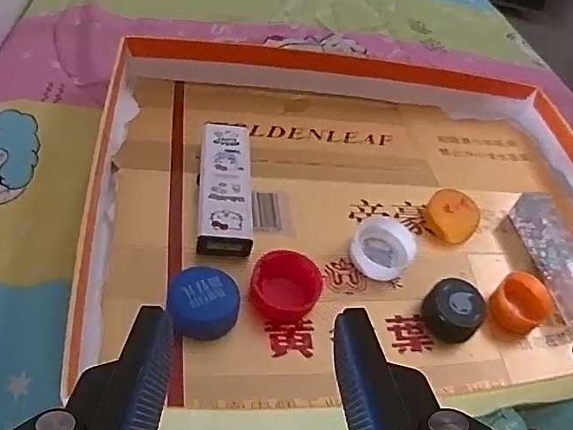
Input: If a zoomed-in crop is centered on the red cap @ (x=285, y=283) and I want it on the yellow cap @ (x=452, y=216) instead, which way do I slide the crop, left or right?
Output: right
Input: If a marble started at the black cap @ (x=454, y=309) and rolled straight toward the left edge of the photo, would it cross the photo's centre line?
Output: yes
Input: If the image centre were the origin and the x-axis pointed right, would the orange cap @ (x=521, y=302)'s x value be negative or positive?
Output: positive
